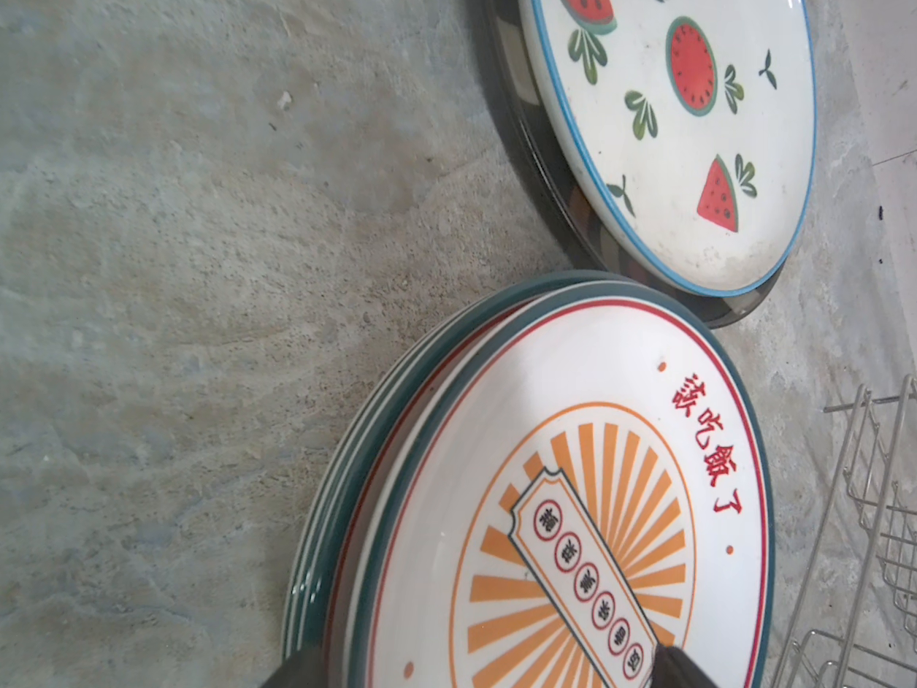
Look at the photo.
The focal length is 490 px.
Advance the TCP 8.8 cm along its approach direction: would it remain short of the plate near (669, 47)?
=> yes
What planar move lines the claw up with the plate near (669, 47), no forward motion? Give it in cm.
=> 8.3 cm to the right and 11.9 cm up
